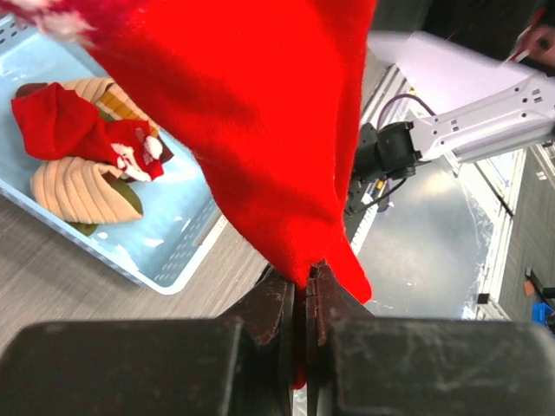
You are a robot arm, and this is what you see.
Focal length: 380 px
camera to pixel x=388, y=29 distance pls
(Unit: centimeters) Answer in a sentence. It's 14.2 cm away.
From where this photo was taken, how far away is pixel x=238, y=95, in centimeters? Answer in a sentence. I'd say 8.4 cm.
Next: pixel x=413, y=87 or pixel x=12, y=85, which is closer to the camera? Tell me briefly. pixel x=12, y=85
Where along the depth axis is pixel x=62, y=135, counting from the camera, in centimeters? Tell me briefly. About 37.2 cm.
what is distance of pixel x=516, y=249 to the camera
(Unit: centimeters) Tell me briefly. 279.0 cm from the camera.
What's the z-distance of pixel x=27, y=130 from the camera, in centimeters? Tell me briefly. Depth: 36.1 cm.
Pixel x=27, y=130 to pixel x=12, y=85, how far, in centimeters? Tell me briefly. About 9.0 cm apart.
